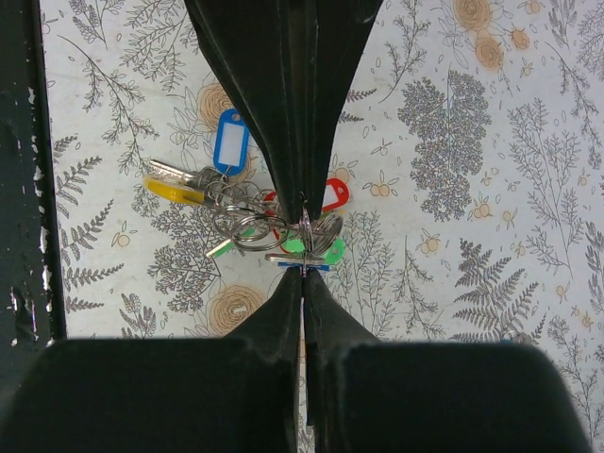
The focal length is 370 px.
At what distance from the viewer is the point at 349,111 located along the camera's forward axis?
0.945 feet

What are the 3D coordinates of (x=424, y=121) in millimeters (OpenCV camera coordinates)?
(98, -91, 305)

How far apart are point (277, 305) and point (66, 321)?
0.198m

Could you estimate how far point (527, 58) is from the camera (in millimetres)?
335

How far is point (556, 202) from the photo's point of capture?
1.105 ft

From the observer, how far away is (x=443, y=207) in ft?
1.003

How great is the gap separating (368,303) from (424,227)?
77 mm

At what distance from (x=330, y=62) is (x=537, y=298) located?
323mm

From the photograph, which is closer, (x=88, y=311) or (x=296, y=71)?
(x=296, y=71)

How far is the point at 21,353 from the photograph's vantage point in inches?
8.83

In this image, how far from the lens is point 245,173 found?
0.868ft

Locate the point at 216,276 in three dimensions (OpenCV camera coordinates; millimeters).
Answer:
(-62, 31, 257)

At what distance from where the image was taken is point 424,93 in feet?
1.003

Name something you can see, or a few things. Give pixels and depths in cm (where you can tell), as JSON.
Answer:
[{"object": "blue tag", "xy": [229, 140], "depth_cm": 25.7}, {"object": "yellow key", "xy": [174, 191], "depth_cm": 24.3}, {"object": "keyring", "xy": [252, 231]}, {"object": "red tag", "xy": [336, 192], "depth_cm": 27.8}, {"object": "green key", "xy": [328, 252]}]

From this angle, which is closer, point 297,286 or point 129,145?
point 297,286

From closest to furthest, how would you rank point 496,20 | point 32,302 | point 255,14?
1. point 255,14
2. point 32,302
3. point 496,20

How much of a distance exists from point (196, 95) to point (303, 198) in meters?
0.172

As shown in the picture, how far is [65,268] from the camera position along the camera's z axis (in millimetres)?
233
